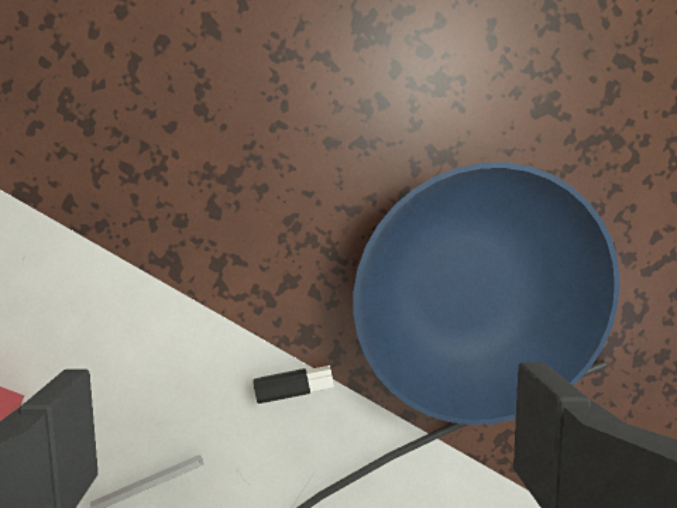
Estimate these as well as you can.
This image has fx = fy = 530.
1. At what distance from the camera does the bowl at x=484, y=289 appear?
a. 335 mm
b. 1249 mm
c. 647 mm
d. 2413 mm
a
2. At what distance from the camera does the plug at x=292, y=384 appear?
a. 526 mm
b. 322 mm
b
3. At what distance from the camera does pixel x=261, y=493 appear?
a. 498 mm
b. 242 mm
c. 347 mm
c
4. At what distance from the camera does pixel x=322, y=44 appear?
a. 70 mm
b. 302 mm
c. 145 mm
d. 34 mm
b
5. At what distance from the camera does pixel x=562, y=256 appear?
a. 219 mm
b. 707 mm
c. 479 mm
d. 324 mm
d
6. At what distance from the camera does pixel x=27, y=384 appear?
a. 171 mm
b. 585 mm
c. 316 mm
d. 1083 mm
c
